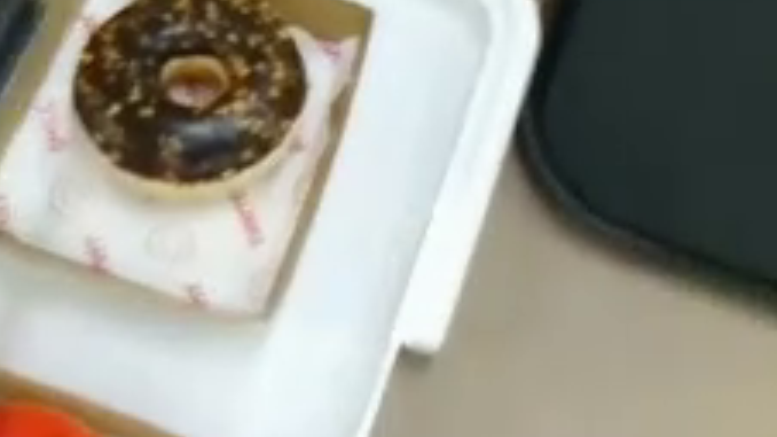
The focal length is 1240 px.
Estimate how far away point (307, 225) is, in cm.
48.1
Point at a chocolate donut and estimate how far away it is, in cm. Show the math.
Pixel: (190, 84)
Endpoints: (100, 154), (282, 24)
Size in pixels = sqrt((282 - 100)**2 + (154 - 24)**2) = 224 px
Physical size ~ 8.9 cm
Distance = focal length * physical size / size in pixels = 1240 * 8.9 / 224 = 49.3 cm
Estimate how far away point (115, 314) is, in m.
0.480
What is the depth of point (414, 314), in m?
0.463
